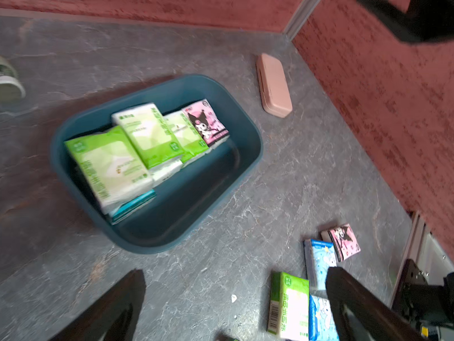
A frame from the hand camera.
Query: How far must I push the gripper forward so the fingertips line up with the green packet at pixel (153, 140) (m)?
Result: 0.158 meters.
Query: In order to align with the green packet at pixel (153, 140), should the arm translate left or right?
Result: Left.
